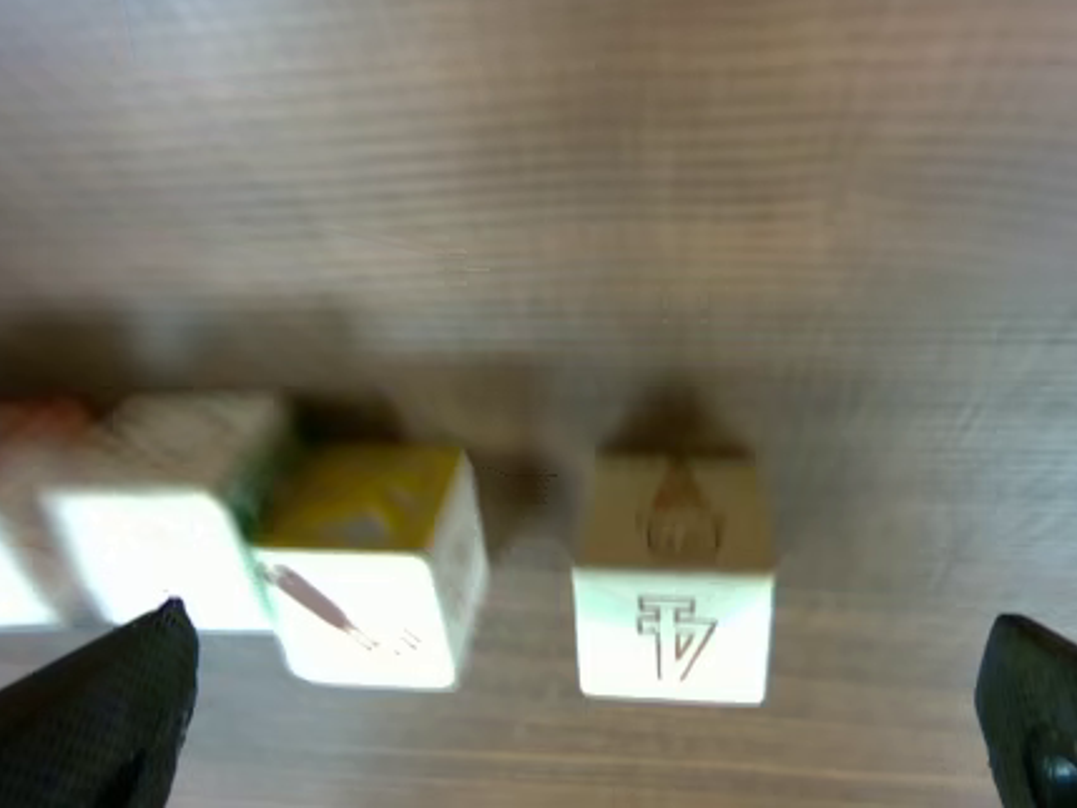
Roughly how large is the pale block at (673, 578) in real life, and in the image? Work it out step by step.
True size ~ 4.1 cm
Edges: (667, 698), (679, 460)
Apparent size = sqrt((679 - 667)**2 + (698 - 460)**2) = 238 px
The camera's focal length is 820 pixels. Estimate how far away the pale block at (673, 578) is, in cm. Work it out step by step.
Distance = focal length * true size / apparent size = 820 * 4.1 / 238 = 14.1 cm
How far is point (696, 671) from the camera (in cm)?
13.6
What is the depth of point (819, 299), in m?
0.133
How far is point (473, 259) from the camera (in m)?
0.137
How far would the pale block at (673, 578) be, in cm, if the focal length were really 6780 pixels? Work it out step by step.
Distance = focal length * true size / apparent size = 6780 * 4.1 / 238 = 116.8 cm
